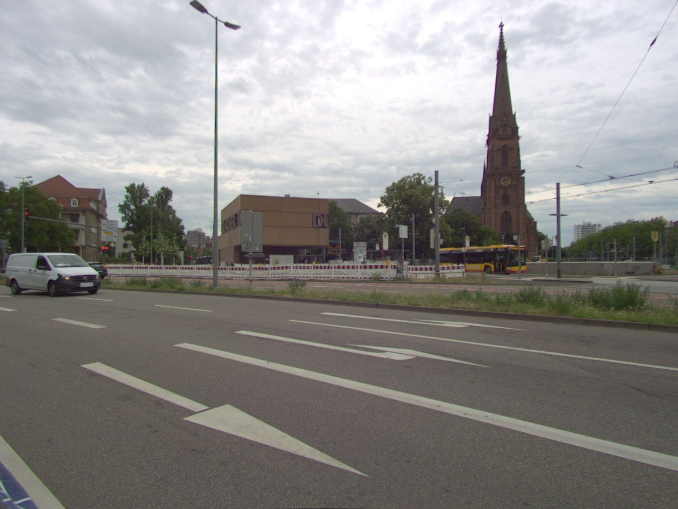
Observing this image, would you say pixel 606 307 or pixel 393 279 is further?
pixel 393 279

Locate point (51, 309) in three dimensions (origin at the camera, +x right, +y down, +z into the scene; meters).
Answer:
(-9.38, 1.72, 13.47)

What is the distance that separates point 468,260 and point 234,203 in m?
25.5

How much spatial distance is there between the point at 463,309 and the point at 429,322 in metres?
1.85

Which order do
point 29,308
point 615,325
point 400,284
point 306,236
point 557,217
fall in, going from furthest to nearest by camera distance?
point 306,236 > point 557,217 > point 400,284 > point 29,308 > point 615,325

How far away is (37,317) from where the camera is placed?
1130cm

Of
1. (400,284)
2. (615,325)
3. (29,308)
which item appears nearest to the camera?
(615,325)

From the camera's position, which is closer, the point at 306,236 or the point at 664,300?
the point at 664,300

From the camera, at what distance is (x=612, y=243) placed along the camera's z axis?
1539 inches

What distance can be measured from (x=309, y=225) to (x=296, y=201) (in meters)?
2.66

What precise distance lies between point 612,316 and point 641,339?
1.94 meters

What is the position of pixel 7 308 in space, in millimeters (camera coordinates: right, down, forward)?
(-11282, 1773, 13961)

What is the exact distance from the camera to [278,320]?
32.5ft

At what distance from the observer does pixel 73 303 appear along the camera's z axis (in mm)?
15107

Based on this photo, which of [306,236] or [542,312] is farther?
[306,236]

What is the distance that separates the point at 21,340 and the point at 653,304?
13825 mm

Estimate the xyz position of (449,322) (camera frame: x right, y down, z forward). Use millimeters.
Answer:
(2389, 1434, 9272)

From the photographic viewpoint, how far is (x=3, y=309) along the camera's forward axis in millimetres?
13486

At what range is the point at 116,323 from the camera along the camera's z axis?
32.2 feet

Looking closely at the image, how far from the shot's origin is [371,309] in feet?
37.8

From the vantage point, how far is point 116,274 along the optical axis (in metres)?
43.1

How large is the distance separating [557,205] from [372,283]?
16932mm

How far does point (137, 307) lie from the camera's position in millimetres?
13354
